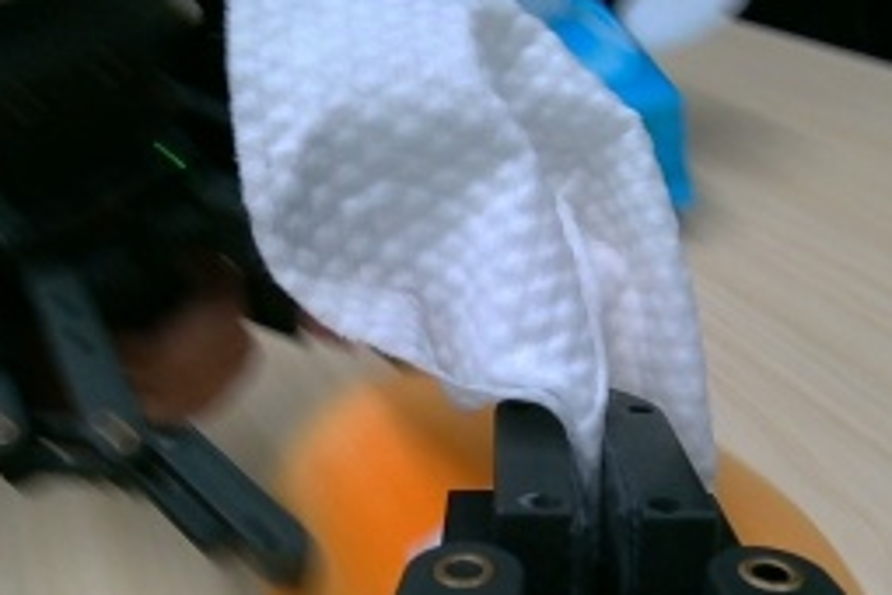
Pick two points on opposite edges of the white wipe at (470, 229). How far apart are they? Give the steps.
True size ≈ 5.8 cm
Edge pixels: (262, 255), (668, 206)
Size in pixels = √((668 - 262)² + (255 - 206)²) = 409 px
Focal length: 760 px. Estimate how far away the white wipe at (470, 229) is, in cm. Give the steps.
Distance = focal length × true size / size in pixels = 760 × 5.8 / 409 = 10.8 cm
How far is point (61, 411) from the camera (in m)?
0.160
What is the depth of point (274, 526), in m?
0.134
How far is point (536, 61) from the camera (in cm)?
10.6
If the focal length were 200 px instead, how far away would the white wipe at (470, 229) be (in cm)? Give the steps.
Distance = focal length × true size / size in pixels = 200 × 5.8 / 409 = 2.8 cm
